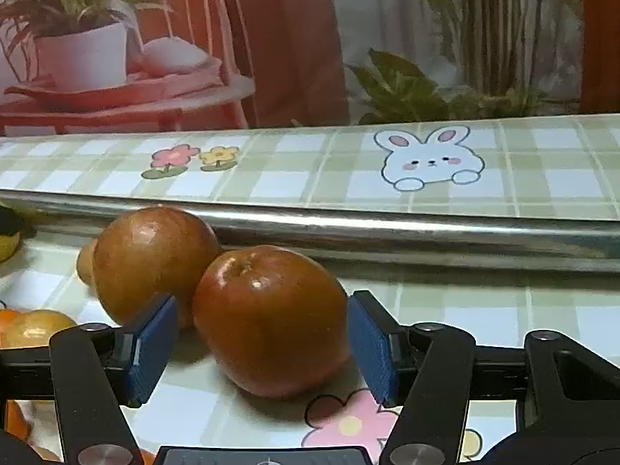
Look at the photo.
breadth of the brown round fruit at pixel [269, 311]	60 millimetres
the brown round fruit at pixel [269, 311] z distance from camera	201 millimetres
